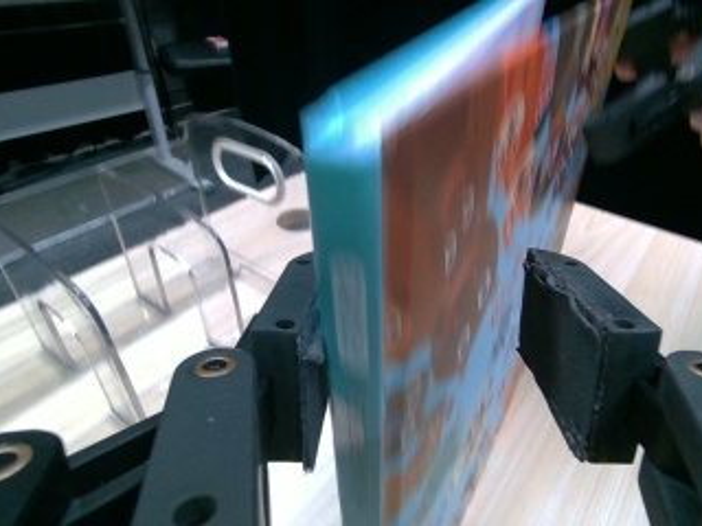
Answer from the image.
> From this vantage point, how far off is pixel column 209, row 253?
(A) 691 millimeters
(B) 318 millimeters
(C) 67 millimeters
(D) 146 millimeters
B
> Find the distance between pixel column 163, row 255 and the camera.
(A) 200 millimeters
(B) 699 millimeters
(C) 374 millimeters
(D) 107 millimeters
C
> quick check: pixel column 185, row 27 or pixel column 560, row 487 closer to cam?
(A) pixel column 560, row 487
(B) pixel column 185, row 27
A
